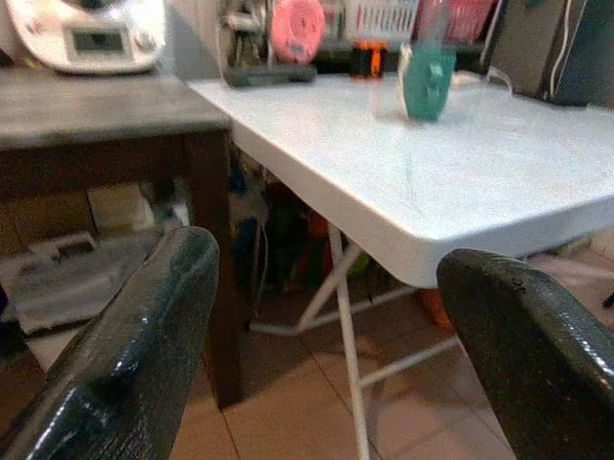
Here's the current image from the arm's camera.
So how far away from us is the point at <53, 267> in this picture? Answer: approximately 38.6 inches
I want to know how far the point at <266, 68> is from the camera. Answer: approximately 32.4 inches
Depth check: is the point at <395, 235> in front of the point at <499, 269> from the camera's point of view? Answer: no
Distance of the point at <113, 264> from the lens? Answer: approximately 39.4 inches
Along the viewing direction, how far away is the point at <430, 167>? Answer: approximately 16.7 inches
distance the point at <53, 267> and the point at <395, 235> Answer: approximately 39.1 inches
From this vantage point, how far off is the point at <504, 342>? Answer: approximately 3.0 inches
